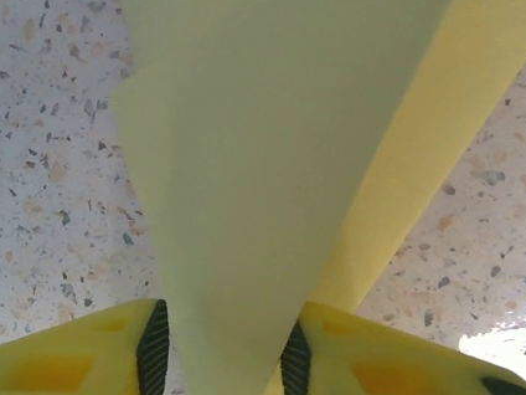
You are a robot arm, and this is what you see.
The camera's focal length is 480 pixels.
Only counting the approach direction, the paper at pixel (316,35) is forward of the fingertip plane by 35 mm.
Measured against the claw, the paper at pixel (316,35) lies right.
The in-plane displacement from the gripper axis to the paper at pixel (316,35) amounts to 19 mm to the right and 47 mm up.
